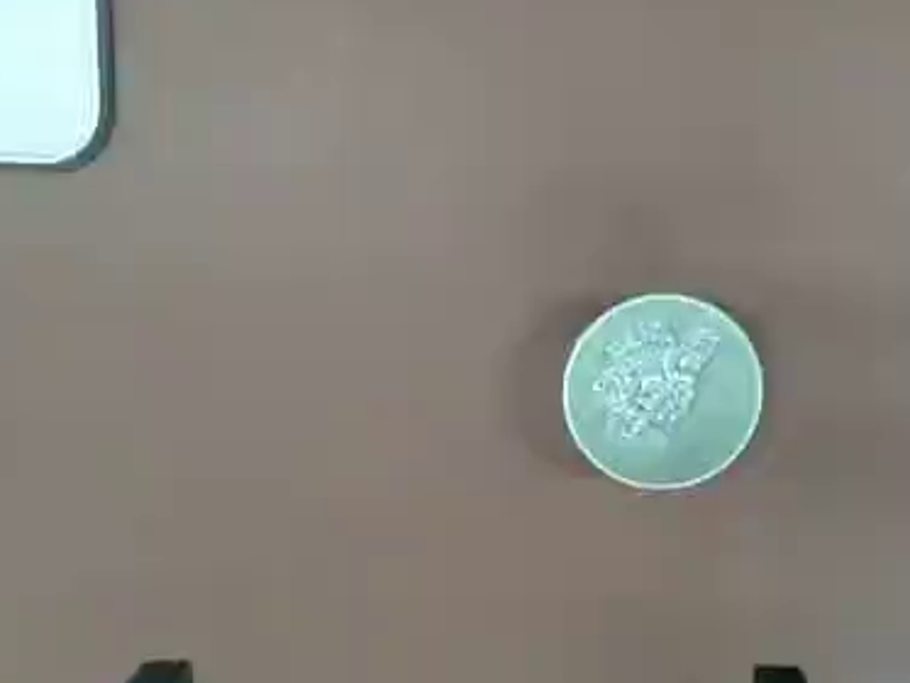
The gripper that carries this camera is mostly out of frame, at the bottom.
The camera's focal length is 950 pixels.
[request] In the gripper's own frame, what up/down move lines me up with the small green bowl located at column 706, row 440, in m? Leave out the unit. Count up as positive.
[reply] -0.043
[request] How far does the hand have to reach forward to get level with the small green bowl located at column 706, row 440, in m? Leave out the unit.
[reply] 0.425
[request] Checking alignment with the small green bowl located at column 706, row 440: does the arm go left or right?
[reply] right
